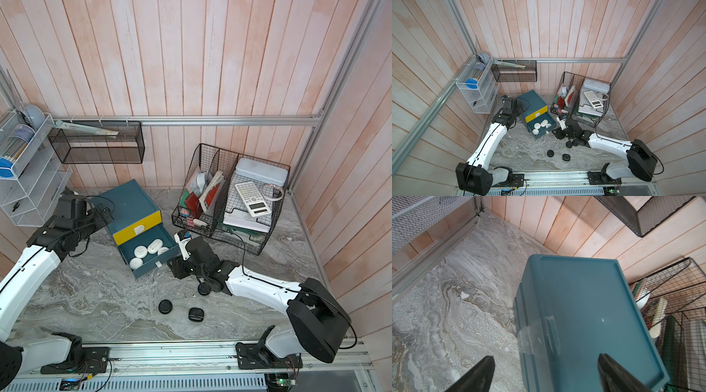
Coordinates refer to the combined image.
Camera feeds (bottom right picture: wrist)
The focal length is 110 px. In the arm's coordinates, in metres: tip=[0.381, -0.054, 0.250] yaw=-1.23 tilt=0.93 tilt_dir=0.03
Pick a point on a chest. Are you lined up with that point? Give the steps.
Chest: at (587, 314)
Going straight down, the gripper lands at: (513, 350)
Error right in the image ≈ 0.066 m
Error up in the image ≈ 0.046 m
Image right, in the arm's axes = (cos(yaw), sin(yaw)) = (cos(-1.23), sin(-1.23)) = (0.334, -0.942)
Image up, in the arm's axes = (-sin(yaw), cos(yaw)) = (0.942, 0.334)
Move = error right × image right + error up × image up = 0.066 × (0.334, -0.942) + 0.046 × (0.942, 0.334) = (0.065, -0.047) m
Goal = tip + move = (0.381, -0.054) + (0.065, -0.047) = (0.446, -0.101) m
Length of the move = √(0.065² + (-0.047)²) = 0.080 m
Lined up (within 0.02 m)? 0.080 ≥ 0.02, so no
